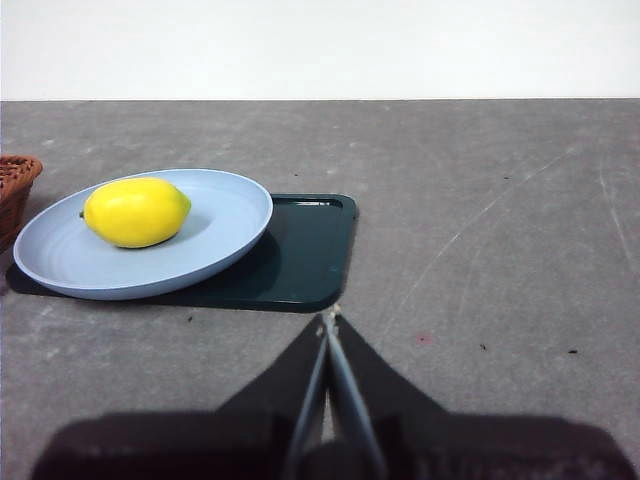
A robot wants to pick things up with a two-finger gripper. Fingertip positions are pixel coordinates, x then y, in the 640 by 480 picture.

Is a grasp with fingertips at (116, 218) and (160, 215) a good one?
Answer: No

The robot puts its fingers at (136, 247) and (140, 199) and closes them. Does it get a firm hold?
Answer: Yes

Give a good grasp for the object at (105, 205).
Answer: [[80, 221], [195, 213]]

